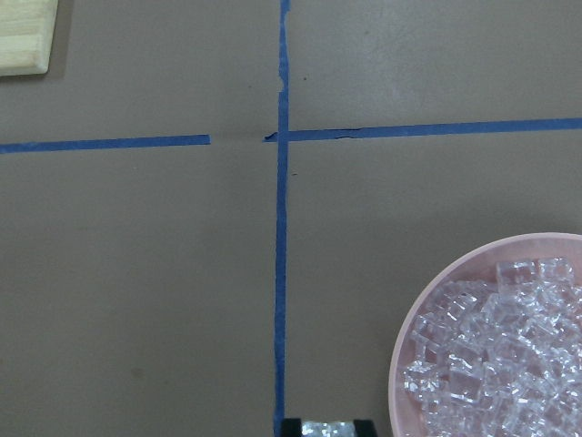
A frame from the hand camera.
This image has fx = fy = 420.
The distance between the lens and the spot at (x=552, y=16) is 39.0 centimeters.
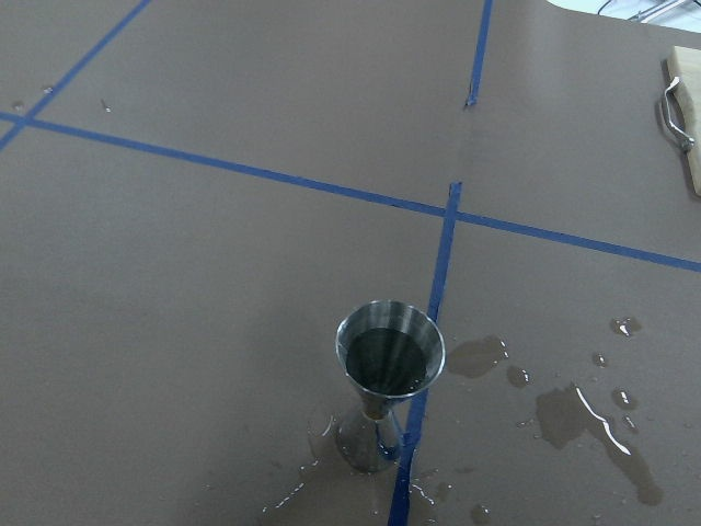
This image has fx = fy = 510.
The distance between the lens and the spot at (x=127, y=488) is 28.9 centimeters.
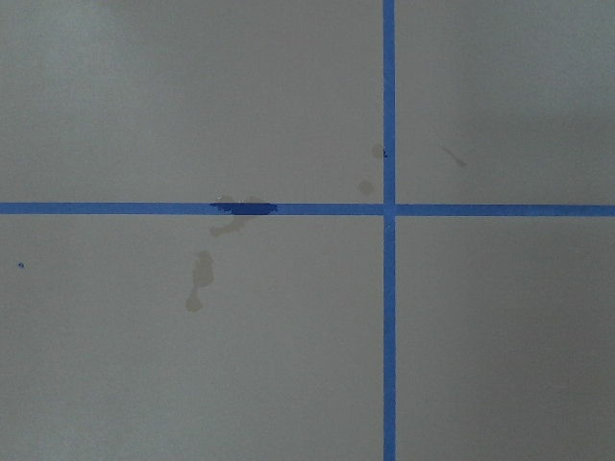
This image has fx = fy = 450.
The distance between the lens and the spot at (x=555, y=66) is 38.3 centimeters.
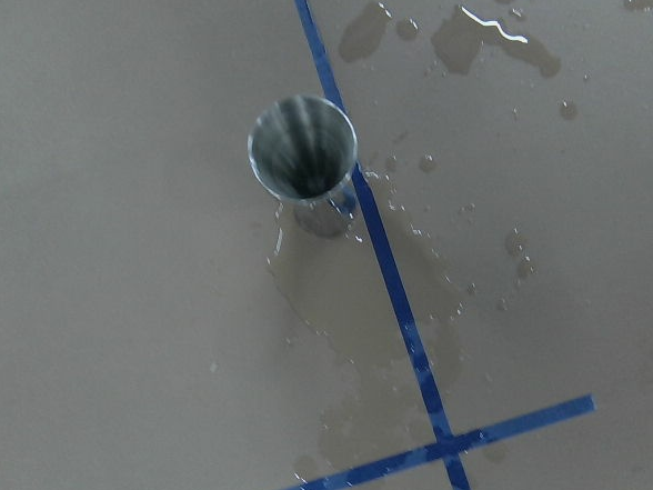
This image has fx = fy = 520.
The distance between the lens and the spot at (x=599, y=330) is 31.5 centimeters.
